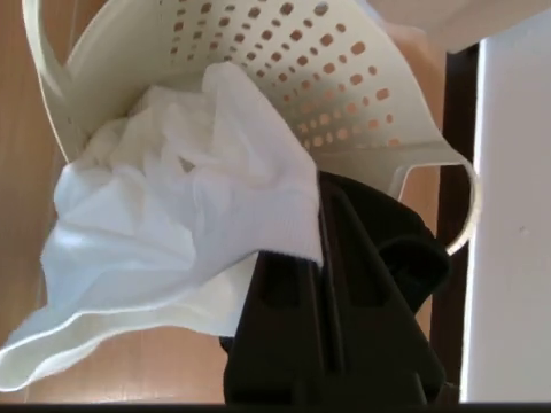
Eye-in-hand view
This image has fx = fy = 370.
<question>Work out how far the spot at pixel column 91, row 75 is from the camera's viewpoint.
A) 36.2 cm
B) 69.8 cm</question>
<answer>A)</answer>
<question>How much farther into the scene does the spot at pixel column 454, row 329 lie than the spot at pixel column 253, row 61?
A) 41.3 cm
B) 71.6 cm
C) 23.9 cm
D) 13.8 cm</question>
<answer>C)</answer>
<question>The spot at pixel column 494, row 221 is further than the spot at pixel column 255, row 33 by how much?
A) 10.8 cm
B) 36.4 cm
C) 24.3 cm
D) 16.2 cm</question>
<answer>C)</answer>
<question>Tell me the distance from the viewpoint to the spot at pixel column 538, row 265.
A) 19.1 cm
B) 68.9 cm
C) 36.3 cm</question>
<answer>B)</answer>
